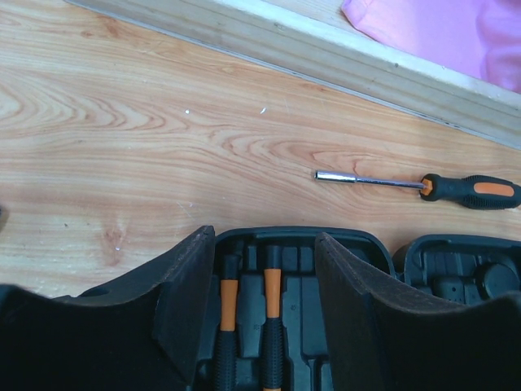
Which of the black plastic tool case at <306, 366> and the orange-and-black-handled screwdriver at <272, 331> is the closer one to the gripper's fingertips? Format: JSON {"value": "orange-and-black-handled screwdriver"}
If the orange-and-black-handled screwdriver at <272, 331> stays put, which way does the small screwdriver at <476, 191> go to reach it, right or left? Format: JSON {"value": "left"}
Image-space vertical direction needed to move the small screwdriver at <476, 191> onto the orange-and-black-handled screwdriver at <272, 331>: up or down? Format: JSON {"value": "down"}
